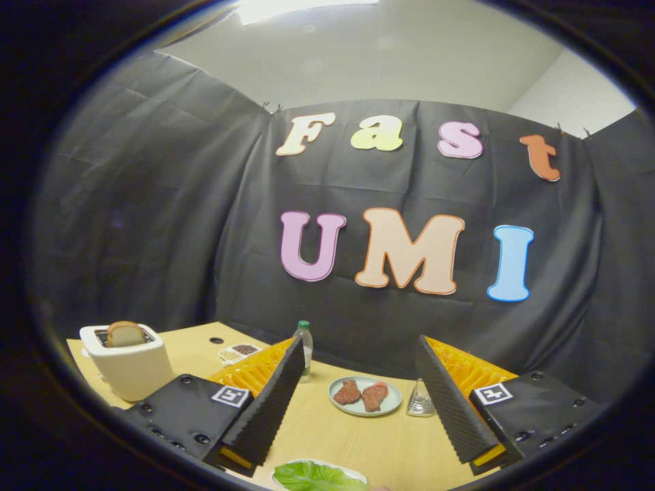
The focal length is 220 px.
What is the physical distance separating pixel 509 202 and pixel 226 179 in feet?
4.209

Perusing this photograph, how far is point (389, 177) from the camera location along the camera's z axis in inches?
31.97

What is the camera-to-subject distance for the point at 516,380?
1.95 inches

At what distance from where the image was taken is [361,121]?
0.924m

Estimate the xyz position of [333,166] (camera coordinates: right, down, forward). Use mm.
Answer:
(14, -397, 922)

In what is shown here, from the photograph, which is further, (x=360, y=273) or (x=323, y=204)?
(x=323, y=204)

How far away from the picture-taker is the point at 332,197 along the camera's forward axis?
2.920ft

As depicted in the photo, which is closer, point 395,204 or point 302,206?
point 395,204

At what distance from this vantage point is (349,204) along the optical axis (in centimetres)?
85.5

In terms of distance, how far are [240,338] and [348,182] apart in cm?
83.1

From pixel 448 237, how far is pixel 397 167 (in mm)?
377

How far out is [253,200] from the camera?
1052mm

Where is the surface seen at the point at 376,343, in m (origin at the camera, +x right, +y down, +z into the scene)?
(0.167, 0.407, 0.724)

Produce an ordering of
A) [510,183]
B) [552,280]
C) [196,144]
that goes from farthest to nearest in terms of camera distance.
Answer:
1. [196,144]
2. [510,183]
3. [552,280]

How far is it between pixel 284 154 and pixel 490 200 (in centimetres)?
98.2

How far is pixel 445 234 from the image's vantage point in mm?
694

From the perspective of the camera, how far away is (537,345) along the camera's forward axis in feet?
1.541
